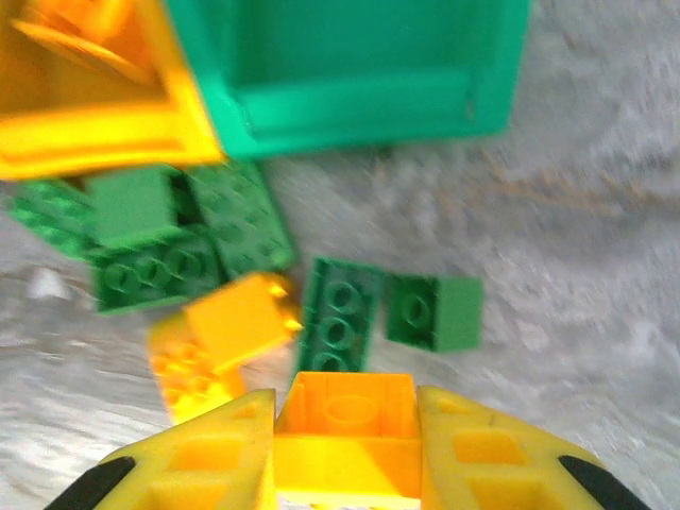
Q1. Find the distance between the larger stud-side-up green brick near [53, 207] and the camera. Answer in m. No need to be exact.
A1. The larger stud-side-up green brick near [53, 207] sits about 0.21 m away.

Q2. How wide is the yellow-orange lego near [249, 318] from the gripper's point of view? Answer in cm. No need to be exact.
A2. Around 4 cm across.

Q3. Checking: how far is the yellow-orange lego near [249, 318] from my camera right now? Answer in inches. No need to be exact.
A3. I'd say 7 in.

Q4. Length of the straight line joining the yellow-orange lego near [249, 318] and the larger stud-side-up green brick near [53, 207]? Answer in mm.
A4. Around 121 mm.

